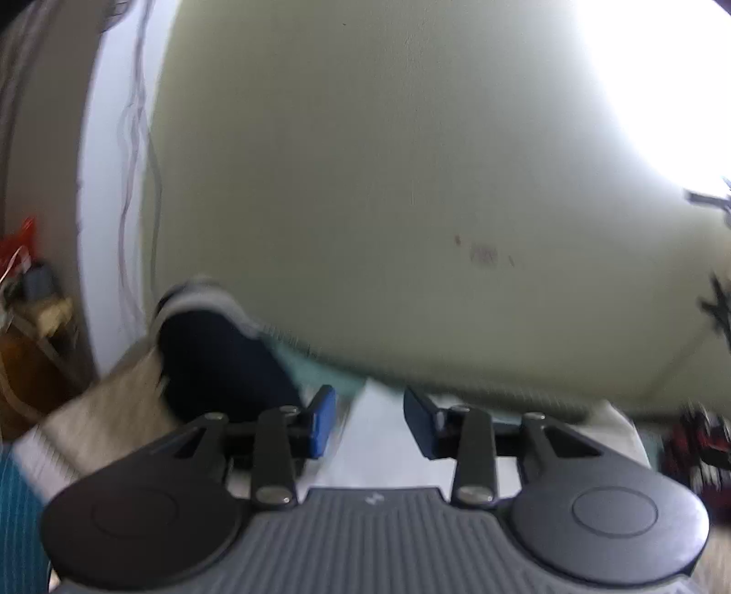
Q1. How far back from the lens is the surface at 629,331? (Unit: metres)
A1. 0.426 metres

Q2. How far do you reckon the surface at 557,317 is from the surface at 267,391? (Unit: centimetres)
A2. 39.3 centimetres

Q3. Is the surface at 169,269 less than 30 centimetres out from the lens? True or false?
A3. False

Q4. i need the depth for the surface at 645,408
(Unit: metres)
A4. 0.469 metres

